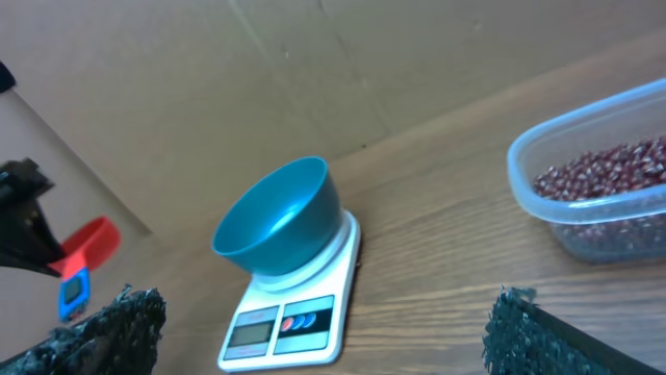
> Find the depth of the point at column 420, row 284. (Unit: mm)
321 mm
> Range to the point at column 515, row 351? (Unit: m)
0.084 m
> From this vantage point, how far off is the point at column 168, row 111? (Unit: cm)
72.9 cm
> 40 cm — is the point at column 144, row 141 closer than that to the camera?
No
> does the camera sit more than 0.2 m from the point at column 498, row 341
No
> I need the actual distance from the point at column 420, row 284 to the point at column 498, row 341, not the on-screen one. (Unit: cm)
23.8 cm
